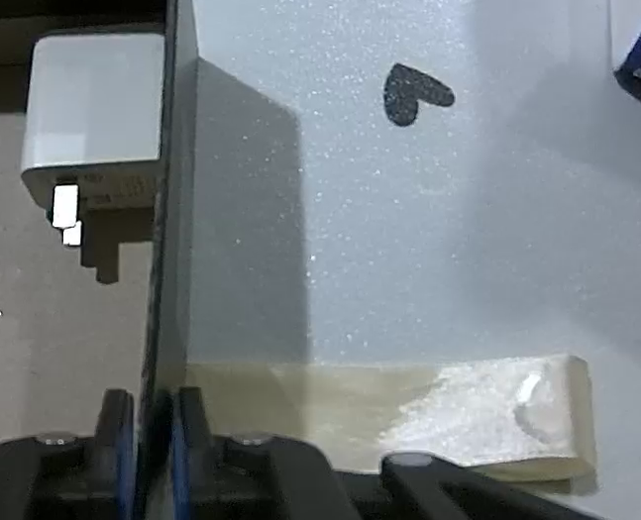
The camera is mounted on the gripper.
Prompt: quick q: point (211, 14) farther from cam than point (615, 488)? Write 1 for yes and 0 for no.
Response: 1

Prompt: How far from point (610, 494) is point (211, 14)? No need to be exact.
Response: Approx. 8 inches

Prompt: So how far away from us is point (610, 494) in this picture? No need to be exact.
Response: Approx. 8 inches

